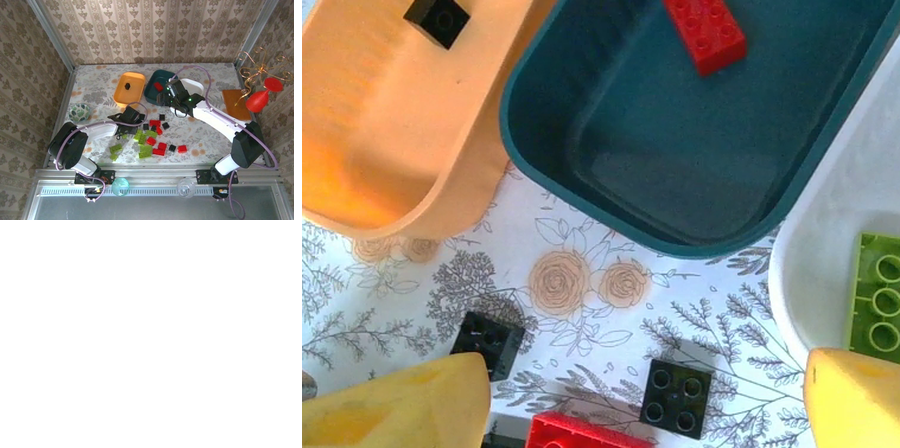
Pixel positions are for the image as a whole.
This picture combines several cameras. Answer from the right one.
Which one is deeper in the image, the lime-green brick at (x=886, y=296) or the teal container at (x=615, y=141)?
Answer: My answer is the teal container.
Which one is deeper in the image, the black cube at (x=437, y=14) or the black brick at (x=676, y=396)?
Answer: My answer is the black cube.
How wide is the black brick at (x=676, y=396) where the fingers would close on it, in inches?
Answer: Maybe 1.2 in.
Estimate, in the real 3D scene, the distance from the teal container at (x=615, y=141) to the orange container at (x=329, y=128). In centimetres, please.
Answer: I'd say 21.5 cm.
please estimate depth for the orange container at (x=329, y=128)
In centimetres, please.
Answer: 33.4 cm.
